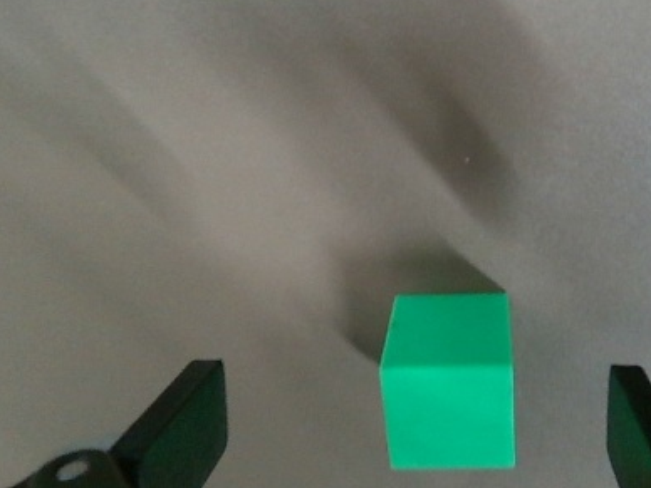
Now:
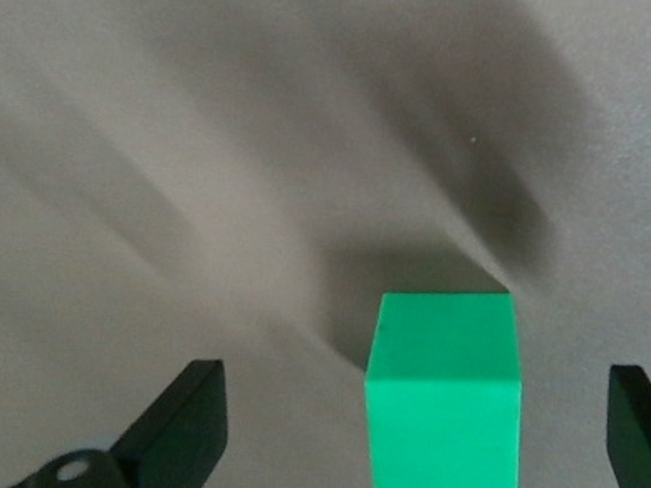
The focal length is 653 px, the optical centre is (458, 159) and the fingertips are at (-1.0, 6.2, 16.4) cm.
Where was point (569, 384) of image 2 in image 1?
[563, 374]
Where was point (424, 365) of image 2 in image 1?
[428, 352]
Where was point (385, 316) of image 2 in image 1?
[396, 314]
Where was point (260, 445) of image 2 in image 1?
[284, 423]
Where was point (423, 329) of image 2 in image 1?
[428, 323]
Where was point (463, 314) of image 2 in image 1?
[463, 310]
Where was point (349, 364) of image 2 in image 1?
[365, 354]
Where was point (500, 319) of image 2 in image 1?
[497, 315]
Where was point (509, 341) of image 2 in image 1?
[503, 333]
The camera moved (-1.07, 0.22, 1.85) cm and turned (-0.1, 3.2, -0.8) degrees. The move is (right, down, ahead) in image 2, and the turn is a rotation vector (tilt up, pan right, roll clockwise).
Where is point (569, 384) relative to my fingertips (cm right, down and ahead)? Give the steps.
Match in image 1: (563, 374)
Lens distortion: small
With the camera's turn undone = (563, 374) rotated by (0.1, -3.2, 0.8) degrees = (523, 372)
Disparity in x = 523 - 569 = -46 px
Pixels from centre = 523 - 458 = 65 px
Depth = (focal length * move right - pixels from centre * move ahead) / disparity = (653 * (-1.07) - 65 * 1.85) / (-46) = (-698.71 - 120.25) / (-46) = -818.96 / (-46) = 17.8 cm
Right of the camera = (x - centre x) * depth / focal length = (569 - 458) * 17.8 / 653 = 3.0 cm
Down from the camera = (y - centre y) * depth / focal length = (384 - 159) * 17.8 / 653 = 6.1 cm
Offset = (right, down, depth) - fingertips = (3.0, 6.1, 17.8) - (-1.0, 6.2, 16.4) = (4.0, -0.1, 1.4) cm
Between the fingers? maybe
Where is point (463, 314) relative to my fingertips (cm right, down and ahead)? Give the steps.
Match in image 1: (463, 310)
Lens distortion: small
With the camera's turn undone = (463, 310) rotated by (0.1, -3.2, 0.8) degrees = (424, 309)
Disparity in x = 424 - 463 = -39 px
Pixels from centre = 424 - 458 = -34 px
Depth = (focal length * move right - pixels from centre * move ahead) / disparity = (653 * (-1.07) - (-34) * 1.85) / (-39) = (-698.71 - (-62.9)) / (-39) = -635.81 / (-39) = 16.3 cm
Right of the camera = (x - centre x) * depth / focal length = (463 - 458) * 16.3 / 653 = 0.1 cm
Down from the camera = (y - centre y) * depth / focal length = (314 - 159) * 16.3 / 653 = 3.9 cm
Offset = (right, down, depth) - fingertips = (0.1, 3.9, 16.3) - (-1.0, 6.2, 16.4) = (1.1, -2.3, -0.1) cm
Between the fingers? no
